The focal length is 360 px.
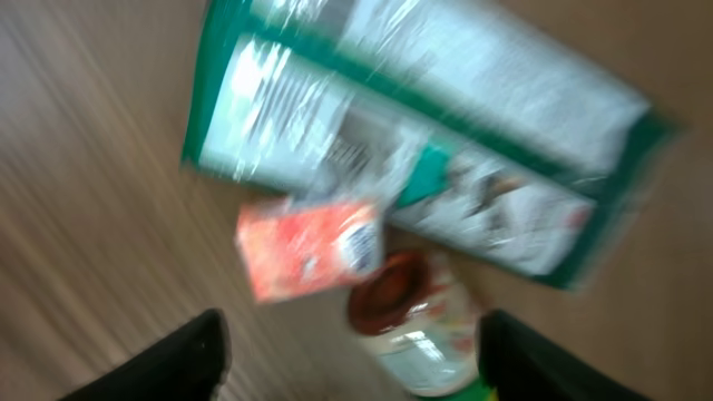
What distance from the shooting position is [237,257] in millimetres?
220

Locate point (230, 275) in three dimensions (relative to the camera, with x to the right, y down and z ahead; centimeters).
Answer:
(-7.9, 4.6, 22.2)

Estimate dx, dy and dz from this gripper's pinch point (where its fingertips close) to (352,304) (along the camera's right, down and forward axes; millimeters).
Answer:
(-2, 28, 122)

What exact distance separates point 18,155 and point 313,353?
0.204m

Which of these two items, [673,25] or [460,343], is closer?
[460,343]

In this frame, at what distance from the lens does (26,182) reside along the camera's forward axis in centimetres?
18.6

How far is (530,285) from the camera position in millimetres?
273

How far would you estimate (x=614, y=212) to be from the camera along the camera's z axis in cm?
26.2

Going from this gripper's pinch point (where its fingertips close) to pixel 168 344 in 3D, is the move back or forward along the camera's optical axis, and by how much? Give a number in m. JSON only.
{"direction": "back", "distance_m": 0.023}

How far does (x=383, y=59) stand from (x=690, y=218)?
28.5cm

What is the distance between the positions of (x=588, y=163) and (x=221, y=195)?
0.236m

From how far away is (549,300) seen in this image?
28.1 cm

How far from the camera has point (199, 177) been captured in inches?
7.98

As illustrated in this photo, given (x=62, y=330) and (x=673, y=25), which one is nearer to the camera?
(x=62, y=330)

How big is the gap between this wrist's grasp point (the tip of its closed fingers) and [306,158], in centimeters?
12.0

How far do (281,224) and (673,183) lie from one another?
29.4 centimetres

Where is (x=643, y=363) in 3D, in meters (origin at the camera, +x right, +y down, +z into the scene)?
(0.260, 0.148, 0.325)

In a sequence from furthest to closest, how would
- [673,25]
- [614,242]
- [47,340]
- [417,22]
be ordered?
[614,242], [673,25], [47,340], [417,22]

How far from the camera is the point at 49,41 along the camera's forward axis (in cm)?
17.1

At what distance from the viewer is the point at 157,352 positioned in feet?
0.227

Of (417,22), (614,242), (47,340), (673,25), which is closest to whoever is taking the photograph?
(417,22)

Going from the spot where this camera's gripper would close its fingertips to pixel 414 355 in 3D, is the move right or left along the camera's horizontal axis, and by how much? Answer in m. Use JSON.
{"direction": "right", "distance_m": 0.031}

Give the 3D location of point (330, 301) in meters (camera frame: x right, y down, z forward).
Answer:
(-0.018, 0.067, 0.241)

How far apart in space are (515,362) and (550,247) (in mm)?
200

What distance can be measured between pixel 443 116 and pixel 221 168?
12.7 cm

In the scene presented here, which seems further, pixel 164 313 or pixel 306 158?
pixel 164 313

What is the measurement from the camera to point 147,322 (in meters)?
0.220
